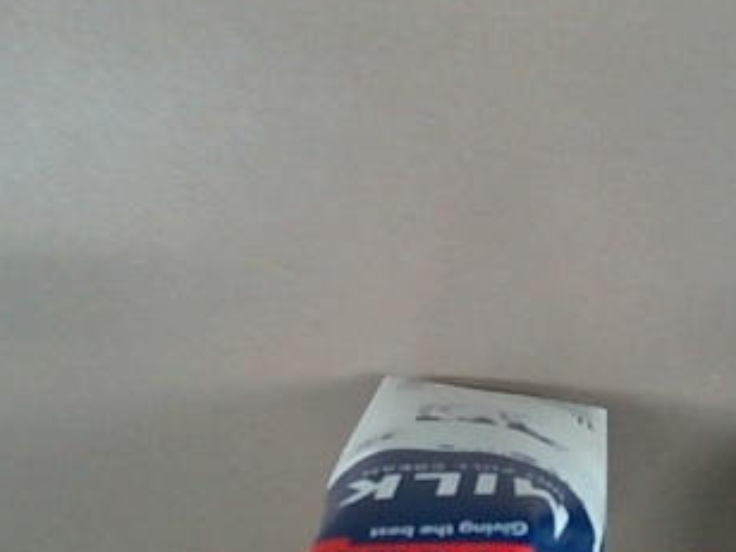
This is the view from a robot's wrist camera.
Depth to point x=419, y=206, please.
323 mm or so.
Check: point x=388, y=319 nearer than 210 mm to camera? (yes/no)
no
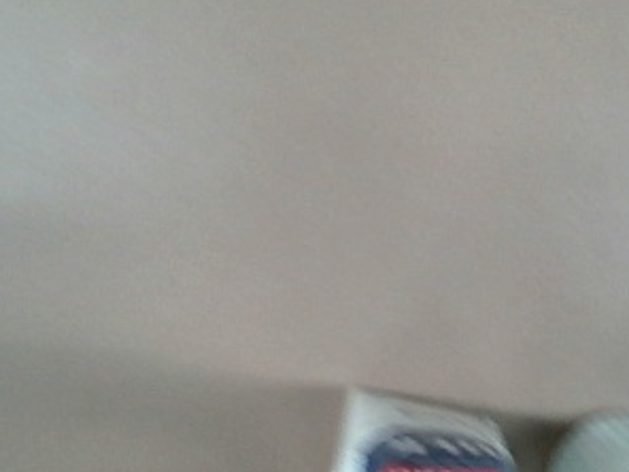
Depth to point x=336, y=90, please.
412 mm or so.
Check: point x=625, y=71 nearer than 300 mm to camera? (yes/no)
no
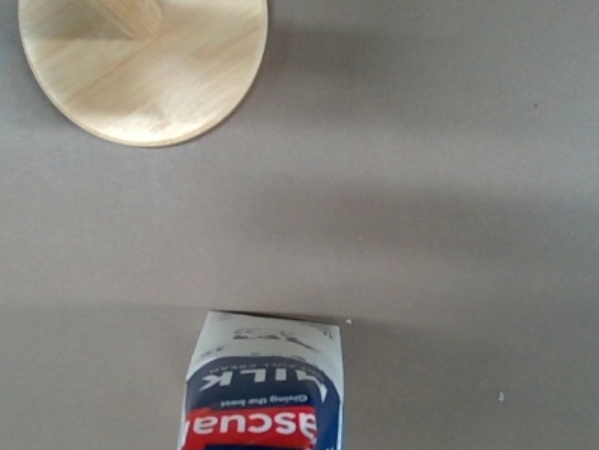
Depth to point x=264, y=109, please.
317 mm or so.
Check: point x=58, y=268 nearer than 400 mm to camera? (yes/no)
yes
